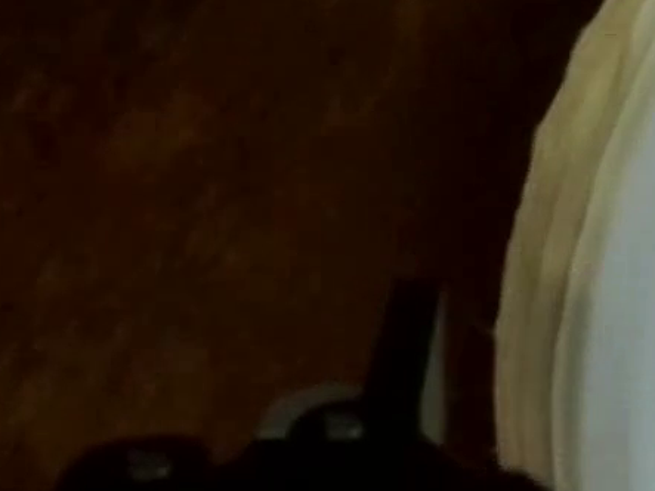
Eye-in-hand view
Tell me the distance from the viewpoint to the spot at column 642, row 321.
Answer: 18.8 centimeters
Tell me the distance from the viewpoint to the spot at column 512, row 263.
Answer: 19.2 centimeters
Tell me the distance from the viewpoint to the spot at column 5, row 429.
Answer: 19.8 centimeters
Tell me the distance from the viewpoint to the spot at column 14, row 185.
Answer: 18.4 centimeters
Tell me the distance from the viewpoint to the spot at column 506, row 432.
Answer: 20.1 centimeters
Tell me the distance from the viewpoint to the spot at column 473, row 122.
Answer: 20.2 centimeters
